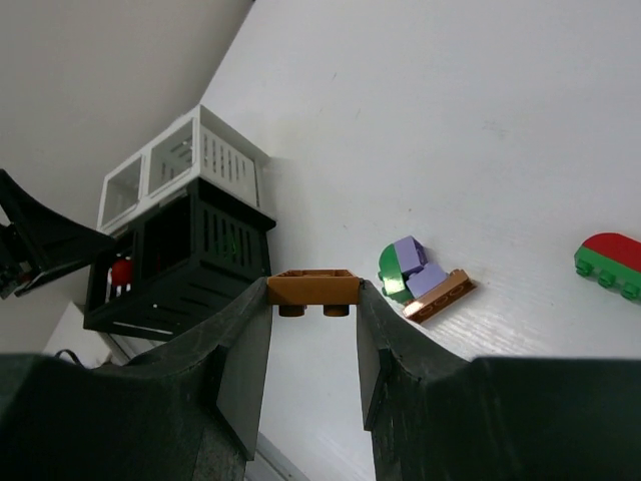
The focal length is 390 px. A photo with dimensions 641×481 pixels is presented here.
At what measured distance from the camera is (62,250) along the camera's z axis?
36.4 centimetres

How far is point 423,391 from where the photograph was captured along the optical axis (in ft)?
0.140

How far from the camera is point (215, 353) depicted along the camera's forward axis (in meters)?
0.079

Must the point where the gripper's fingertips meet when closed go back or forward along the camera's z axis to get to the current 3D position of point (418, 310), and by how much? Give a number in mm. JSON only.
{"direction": "forward", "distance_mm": 187}

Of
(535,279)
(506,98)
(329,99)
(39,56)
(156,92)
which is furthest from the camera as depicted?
(156,92)

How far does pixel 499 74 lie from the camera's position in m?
0.406

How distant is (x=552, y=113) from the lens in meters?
0.363

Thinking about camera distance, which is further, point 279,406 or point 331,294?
point 279,406

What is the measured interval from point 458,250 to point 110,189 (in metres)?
0.445

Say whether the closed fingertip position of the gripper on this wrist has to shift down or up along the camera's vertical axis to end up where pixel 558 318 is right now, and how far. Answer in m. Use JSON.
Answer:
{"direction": "down", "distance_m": 0.044}

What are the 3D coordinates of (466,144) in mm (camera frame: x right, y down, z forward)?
(140, -95, 400)

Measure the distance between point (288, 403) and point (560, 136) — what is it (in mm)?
369

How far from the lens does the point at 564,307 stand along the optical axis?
0.306 metres

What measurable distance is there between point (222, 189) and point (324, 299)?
0.324m

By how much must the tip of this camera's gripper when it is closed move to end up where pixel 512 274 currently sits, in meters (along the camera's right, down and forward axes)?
(0.162, 0.012, 0.186)

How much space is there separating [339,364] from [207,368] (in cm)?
33.9

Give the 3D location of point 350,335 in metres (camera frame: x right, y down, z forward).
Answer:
(0.021, 0.099, 0.399)

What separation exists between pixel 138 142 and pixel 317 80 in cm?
37.7

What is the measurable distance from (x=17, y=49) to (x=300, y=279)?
0.685m

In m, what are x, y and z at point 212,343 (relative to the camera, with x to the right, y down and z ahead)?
(-0.025, 0.023, 0.085)

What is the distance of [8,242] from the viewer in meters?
0.341

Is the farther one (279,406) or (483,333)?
(279,406)

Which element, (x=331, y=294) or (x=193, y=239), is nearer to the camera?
(x=331, y=294)

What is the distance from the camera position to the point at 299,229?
0.483 metres

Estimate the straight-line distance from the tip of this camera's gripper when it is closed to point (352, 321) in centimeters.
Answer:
26.3

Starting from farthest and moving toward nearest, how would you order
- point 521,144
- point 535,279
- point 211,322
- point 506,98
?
point 506,98 → point 521,144 → point 535,279 → point 211,322

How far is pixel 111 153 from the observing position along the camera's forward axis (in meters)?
0.697
